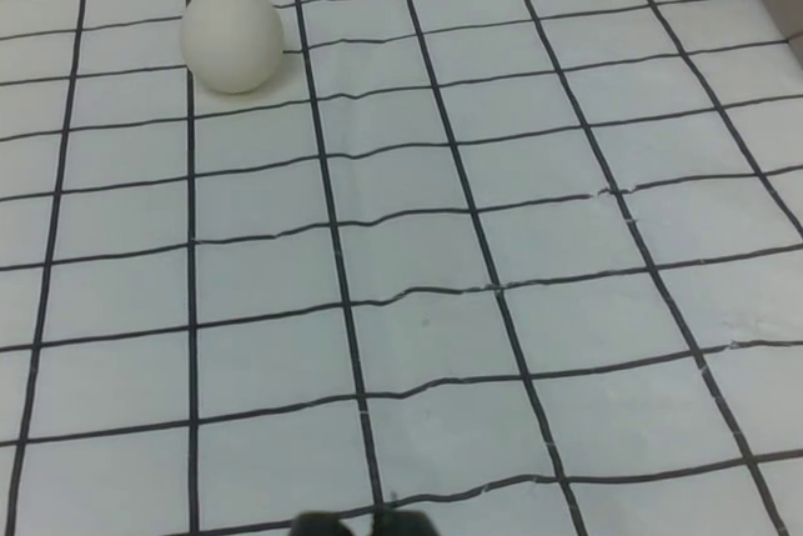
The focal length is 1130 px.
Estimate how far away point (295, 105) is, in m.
0.426
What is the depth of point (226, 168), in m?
0.401
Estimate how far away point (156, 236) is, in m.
0.375
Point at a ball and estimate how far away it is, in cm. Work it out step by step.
Pixel: (234, 41)
Edge pixels: (180, 38), (282, 38)
Apparent size = 282 - 180 = 102 px
Real size ≈ 3.9 cm
Distance from the camera = focal length × real size / apparent size = 1130 × 3.9 / 102 = 43.2 cm
